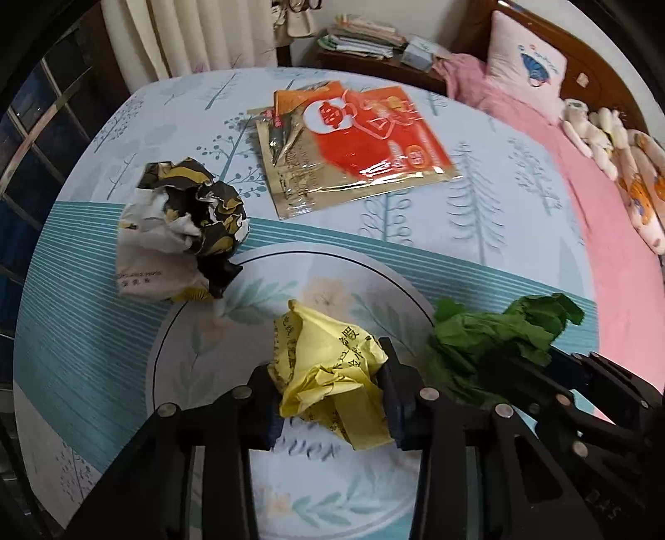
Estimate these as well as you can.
[request] Find the depth of the green wad.
[reply] 10.2 centimetres
[request] Distance, point 191,221 to the crumpled yellow paper wad at 324,353?
[reply] 8.1 centimetres
